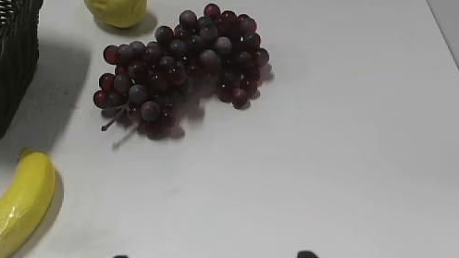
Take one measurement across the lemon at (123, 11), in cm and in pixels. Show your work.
Actual size ~ 6.8 cm
Edge pixels: (89, 11), (146, 11)
Size in pixels = 146 - 89 = 57 px
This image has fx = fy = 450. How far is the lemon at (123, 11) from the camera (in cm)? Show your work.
Depth = focal length * actual size / size in pixels = 450 * 6.8 / 57 = 53.7 cm
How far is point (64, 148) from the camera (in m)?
0.45
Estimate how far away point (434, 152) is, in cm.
43.6
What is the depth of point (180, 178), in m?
0.42
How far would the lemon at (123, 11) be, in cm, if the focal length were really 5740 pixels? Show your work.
Depth = focal length * actual size / size in pixels = 5740 * 6.8 / 57 = 684.8 cm
